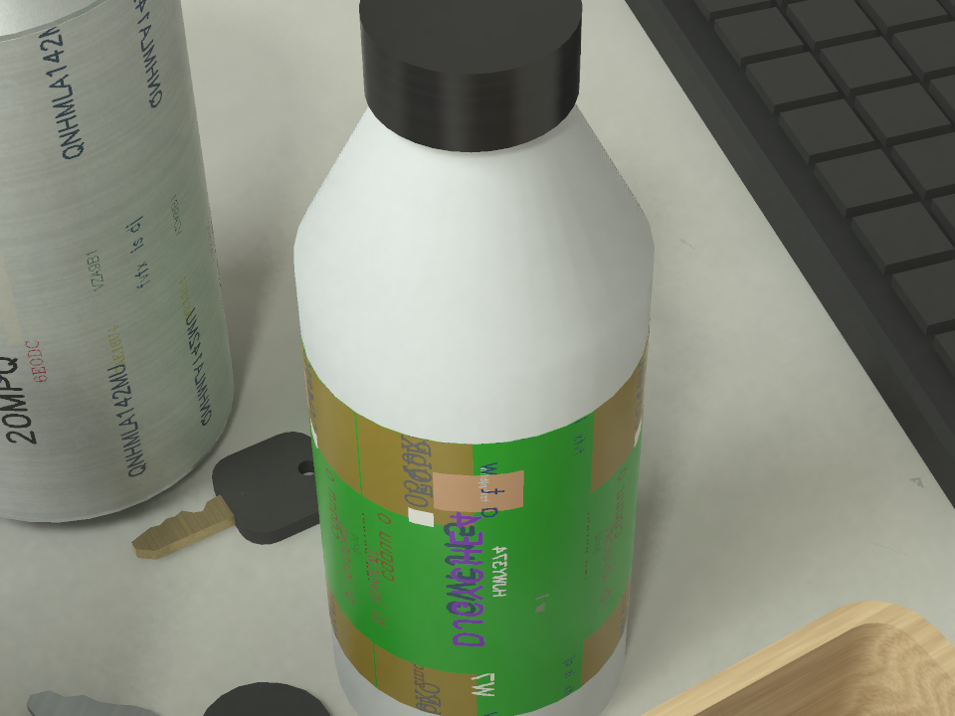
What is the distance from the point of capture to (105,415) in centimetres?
36.5

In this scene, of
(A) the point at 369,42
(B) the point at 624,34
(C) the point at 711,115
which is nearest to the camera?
(A) the point at 369,42

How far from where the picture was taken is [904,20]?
47.2 cm

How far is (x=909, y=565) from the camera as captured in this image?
1.238 feet

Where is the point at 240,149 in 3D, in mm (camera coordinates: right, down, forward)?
(-56, -50, 467)

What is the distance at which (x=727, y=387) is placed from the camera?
1.348 feet

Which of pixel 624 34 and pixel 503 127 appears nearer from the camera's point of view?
pixel 503 127

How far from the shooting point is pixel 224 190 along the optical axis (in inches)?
17.98

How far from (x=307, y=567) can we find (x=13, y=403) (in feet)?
0.211

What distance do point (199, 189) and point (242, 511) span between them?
0.066m

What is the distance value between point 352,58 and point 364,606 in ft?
0.667

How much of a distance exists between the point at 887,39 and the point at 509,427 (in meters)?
0.228

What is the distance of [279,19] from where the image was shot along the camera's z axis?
0.504 meters

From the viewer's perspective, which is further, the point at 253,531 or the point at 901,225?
the point at 901,225

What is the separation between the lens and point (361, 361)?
0.281m

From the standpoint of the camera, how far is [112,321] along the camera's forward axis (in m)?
0.350

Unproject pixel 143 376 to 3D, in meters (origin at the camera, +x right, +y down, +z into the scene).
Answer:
(-0.062, 0.003, 0.364)
